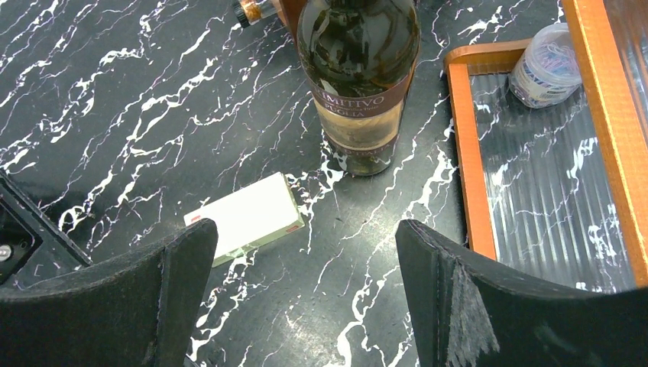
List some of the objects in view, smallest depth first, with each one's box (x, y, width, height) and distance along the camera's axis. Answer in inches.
1. green glass wine bottle: [297, 0, 123, 176]; 7.0 in
2. orange framed tray: [445, 0, 203, 287]; 7.3 in
3. clear plastic container: [509, 24, 73, 85]; 11.4 in
4. white box: [184, 173, 120, 94]; 13.0 in

